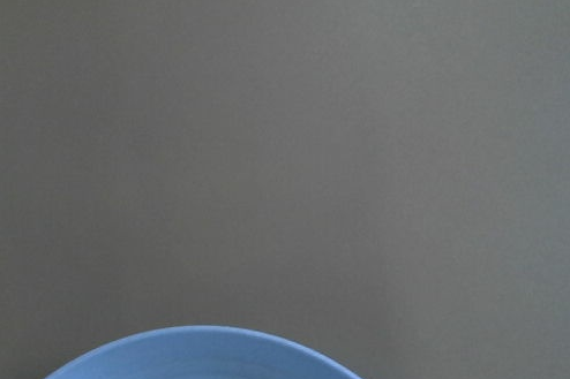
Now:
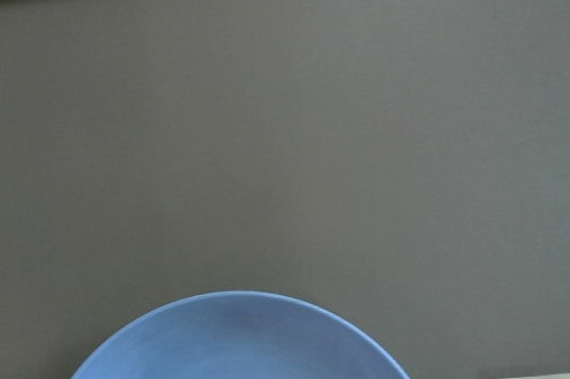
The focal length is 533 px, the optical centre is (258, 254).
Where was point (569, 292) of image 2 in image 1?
out of view
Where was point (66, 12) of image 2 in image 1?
out of view
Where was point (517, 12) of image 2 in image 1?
out of view
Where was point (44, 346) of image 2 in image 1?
out of view
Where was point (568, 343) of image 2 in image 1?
out of view
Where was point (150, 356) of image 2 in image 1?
out of view
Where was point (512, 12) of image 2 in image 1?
out of view
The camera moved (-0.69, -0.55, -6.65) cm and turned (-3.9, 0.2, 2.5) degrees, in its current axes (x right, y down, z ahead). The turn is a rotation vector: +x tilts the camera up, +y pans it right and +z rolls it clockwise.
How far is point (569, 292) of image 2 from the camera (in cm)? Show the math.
Match in image 1: out of view, so can't triangulate
Depth by eye ≈ 32.5 cm
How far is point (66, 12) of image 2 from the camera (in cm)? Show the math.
Match in image 1: out of view, so can't triangulate
Depth by eye ≈ 36.3 cm
